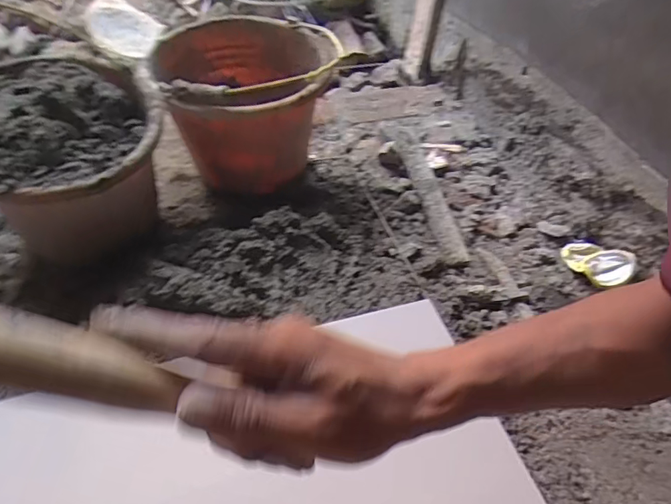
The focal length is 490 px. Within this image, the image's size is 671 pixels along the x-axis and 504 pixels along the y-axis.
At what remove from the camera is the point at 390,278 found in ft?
2.15

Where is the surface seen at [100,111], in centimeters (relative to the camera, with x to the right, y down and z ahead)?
(-31.0, -18.5, 64.7)

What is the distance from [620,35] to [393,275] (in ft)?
1.61

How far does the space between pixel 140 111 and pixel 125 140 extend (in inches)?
1.74

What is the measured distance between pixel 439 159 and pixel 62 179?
0.64 m

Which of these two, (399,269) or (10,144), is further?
(399,269)

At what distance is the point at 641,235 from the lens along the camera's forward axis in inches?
28.03

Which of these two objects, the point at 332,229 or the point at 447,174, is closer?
the point at 332,229

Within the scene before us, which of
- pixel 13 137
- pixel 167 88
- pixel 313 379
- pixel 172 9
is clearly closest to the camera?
pixel 313 379

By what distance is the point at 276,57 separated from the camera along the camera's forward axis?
0.90m

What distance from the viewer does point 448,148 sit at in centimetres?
94.4

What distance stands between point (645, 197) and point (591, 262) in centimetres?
11.2

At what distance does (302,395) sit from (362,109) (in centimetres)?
86.0

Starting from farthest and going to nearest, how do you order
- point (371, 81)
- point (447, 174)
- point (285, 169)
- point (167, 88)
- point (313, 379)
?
point (371, 81), point (447, 174), point (285, 169), point (167, 88), point (313, 379)

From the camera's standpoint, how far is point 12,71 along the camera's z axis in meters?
0.69

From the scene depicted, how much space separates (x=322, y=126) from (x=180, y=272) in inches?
18.19

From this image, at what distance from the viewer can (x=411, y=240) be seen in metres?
0.75

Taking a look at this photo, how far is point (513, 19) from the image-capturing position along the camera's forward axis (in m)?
0.77

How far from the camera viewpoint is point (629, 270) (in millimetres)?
706

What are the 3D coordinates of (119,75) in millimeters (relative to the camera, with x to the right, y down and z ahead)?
(-304, -247, 691)

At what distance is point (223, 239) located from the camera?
2.097ft

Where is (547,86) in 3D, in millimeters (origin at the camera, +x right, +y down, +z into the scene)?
(338, -265, 790)

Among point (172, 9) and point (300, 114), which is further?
point (172, 9)
